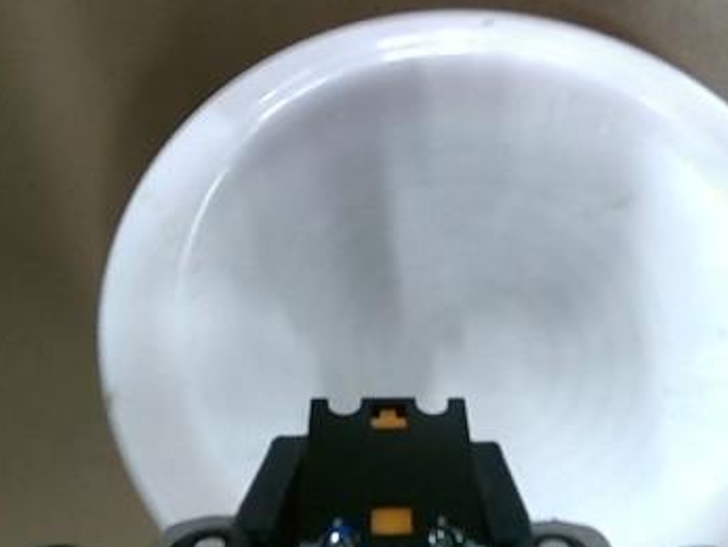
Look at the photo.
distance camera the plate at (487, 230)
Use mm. Approx. 198mm.
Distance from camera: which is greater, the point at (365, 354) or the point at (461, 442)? The point at (365, 354).
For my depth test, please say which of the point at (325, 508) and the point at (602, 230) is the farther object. The point at (602, 230).
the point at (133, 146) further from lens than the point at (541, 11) Yes.
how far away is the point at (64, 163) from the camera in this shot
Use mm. Approx. 220mm.
